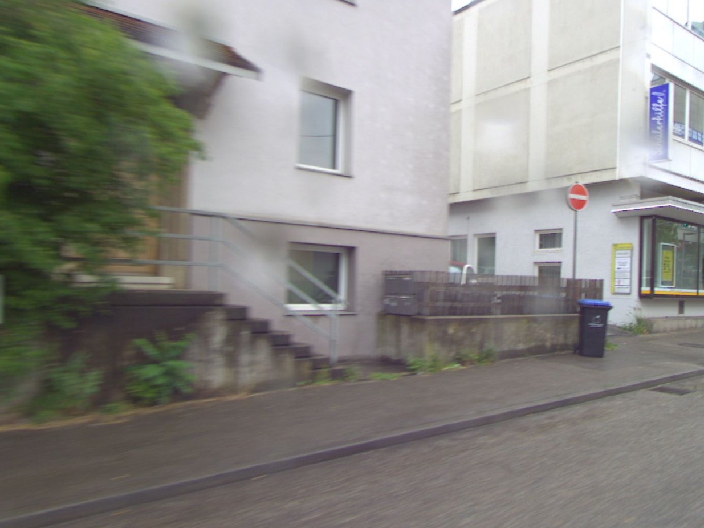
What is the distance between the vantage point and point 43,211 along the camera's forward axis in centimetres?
568

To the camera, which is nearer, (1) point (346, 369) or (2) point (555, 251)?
(1) point (346, 369)

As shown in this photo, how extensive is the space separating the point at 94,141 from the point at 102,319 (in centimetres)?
193

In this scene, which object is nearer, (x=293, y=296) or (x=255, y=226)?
(x=255, y=226)

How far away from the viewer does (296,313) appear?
25.1 feet

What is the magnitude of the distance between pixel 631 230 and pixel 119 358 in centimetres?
1398

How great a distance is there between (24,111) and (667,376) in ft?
29.1

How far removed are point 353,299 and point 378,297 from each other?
47 centimetres

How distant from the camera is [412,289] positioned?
9.13m

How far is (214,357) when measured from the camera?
6.93 m

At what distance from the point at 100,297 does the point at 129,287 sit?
1.57ft

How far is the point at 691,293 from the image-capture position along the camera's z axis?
51.9 feet

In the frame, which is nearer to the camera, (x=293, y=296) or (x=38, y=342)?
(x=38, y=342)

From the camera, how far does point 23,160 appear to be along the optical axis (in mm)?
5410

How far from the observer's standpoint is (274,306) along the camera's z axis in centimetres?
887

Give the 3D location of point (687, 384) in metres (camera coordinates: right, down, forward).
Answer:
(5.11, 1.76, 8.10)

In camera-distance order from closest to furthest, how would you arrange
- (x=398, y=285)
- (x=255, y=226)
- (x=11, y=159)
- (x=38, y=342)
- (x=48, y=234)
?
1. (x=11, y=159)
2. (x=48, y=234)
3. (x=38, y=342)
4. (x=255, y=226)
5. (x=398, y=285)

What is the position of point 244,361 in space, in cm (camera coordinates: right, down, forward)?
(-130, 117, 714)

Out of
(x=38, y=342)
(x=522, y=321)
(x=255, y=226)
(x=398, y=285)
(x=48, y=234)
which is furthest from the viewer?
(x=522, y=321)

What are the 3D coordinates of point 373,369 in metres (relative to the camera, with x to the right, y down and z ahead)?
(0.38, 1.72, 9.58)

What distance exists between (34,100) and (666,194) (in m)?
17.6

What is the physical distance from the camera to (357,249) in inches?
385

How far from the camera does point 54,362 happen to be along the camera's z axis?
5964mm
